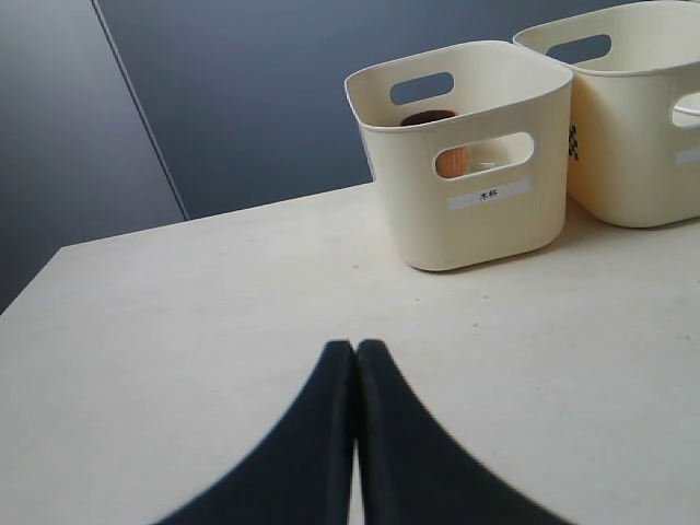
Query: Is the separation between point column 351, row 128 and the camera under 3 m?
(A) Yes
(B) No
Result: A
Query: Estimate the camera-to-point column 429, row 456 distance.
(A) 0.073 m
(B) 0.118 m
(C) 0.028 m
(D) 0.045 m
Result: A
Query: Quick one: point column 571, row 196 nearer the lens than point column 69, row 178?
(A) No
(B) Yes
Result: B
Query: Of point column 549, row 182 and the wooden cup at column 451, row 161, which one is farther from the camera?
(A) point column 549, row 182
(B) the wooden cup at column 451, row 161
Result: B
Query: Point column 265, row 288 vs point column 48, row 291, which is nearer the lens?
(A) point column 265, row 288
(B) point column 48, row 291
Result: A
